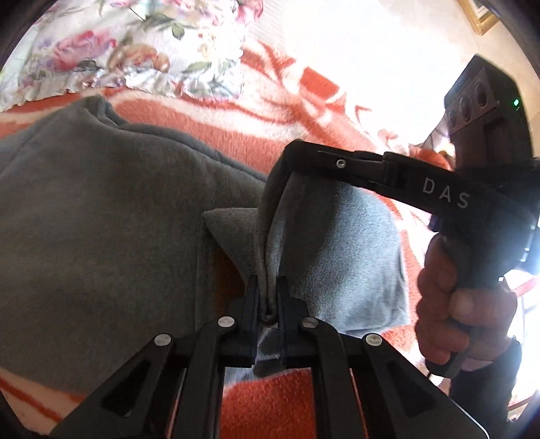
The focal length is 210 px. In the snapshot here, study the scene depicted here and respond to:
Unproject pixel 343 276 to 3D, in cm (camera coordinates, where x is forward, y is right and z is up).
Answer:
(14.3, 5.6, -3.5)

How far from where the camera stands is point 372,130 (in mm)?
546

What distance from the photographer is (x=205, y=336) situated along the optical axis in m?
0.067

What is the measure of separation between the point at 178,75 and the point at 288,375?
1.283ft

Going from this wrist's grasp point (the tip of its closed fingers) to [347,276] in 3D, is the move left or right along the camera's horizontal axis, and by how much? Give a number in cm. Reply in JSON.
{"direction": "right", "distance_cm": 6.0}

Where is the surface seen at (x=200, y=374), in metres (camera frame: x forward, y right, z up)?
(0.049, -0.020, -0.044)

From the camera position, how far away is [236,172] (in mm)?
185

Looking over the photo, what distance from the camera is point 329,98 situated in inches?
17.87

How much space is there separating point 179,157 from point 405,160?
15.8cm

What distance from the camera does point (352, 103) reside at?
47.3 cm

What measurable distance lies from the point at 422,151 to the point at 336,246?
33.76 inches

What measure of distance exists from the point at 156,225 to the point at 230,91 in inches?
9.74

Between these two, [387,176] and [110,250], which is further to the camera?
[110,250]

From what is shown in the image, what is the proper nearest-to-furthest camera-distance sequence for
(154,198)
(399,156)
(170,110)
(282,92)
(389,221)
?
(399,156) < (154,198) < (389,221) < (170,110) < (282,92)

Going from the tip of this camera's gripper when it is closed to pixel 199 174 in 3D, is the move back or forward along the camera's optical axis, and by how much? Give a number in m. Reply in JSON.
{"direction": "forward", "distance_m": 0.032}

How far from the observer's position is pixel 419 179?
0.199 ft

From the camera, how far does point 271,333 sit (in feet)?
0.458

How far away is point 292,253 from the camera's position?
0.126 meters

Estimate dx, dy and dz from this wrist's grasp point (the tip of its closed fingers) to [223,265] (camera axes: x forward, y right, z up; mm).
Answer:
(25, -33, 6)

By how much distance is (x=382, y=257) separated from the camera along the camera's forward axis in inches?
6.75

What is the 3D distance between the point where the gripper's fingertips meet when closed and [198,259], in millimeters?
56

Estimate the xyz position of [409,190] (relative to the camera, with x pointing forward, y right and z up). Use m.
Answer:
(0.066, 0.055, 0.014)

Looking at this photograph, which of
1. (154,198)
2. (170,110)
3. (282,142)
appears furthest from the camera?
(282,142)

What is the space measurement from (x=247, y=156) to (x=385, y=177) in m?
0.188

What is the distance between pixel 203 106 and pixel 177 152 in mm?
122

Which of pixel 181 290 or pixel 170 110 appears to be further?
pixel 170 110

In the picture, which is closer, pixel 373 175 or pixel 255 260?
pixel 373 175
